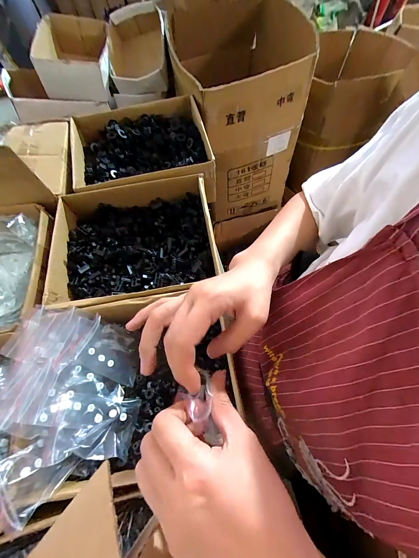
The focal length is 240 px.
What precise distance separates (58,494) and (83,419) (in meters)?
0.08

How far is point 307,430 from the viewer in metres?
0.21

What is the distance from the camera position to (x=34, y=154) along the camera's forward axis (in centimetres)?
53.2

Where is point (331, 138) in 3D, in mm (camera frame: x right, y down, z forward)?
(460, -532, 895)

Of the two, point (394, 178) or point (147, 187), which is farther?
point (147, 187)

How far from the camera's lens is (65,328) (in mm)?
365

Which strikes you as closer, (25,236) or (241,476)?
(241,476)

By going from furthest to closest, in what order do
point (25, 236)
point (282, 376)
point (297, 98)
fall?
point (297, 98) > point (25, 236) > point (282, 376)

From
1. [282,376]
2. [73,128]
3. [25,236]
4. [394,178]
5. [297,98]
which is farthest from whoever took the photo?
[297,98]

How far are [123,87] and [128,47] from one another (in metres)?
0.23

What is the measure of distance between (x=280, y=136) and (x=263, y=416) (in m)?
0.76

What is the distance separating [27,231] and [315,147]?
981mm

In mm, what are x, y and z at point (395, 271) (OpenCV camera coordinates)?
(135, -6, 172)

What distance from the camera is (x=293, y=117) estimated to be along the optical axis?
2.300 ft

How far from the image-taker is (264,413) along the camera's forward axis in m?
0.32

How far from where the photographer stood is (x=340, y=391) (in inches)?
7.28

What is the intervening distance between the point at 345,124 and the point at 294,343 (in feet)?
3.18

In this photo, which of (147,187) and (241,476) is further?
(147,187)

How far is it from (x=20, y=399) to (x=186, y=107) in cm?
70.3

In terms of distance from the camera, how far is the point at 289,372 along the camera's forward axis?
0.769 ft

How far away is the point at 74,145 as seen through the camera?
1.880ft

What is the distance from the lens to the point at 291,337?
24.5 cm

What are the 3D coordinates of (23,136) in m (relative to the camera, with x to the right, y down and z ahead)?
(-0.430, -0.330, 0.549)
